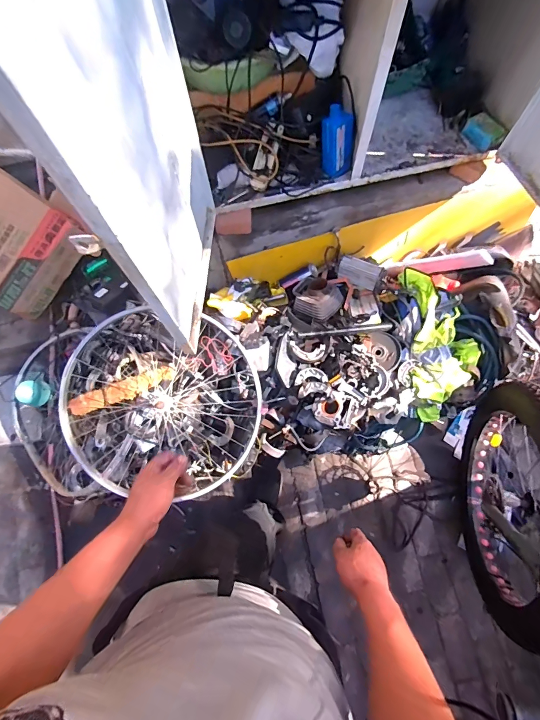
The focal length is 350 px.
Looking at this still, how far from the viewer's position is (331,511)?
145.2 centimetres

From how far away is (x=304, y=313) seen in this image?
1240 millimetres

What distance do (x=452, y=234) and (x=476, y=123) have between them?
37.7 cm

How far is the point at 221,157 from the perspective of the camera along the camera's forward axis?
3.451 feet

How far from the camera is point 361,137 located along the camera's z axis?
3.248 ft

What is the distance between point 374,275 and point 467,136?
0.52 meters

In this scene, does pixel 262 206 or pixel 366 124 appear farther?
pixel 262 206

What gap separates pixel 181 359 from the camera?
3.641 feet

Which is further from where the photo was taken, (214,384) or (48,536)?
(48,536)

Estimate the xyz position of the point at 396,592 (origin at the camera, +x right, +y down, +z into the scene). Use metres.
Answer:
(0.498, 0.918, 1.397)

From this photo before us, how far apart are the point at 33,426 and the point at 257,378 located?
1003 millimetres

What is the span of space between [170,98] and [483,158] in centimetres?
99.7

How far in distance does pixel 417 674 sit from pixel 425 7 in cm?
191.7

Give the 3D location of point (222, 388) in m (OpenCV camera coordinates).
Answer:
(-0.158, 0.095, 1.170)

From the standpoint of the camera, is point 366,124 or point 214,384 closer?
point 366,124

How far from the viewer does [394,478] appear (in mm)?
1484

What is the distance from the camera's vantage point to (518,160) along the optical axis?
1075mm

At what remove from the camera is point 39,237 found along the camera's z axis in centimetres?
127.2

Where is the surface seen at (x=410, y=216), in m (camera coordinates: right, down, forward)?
(0.503, -0.516, 1.268)

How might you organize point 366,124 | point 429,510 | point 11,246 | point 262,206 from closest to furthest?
point 366,124 → point 262,206 → point 11,246 → point 429,510

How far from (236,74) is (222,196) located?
303 mm

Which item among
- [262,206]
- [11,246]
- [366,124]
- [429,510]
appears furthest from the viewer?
[429,510]

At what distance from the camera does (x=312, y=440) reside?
3.940 ft
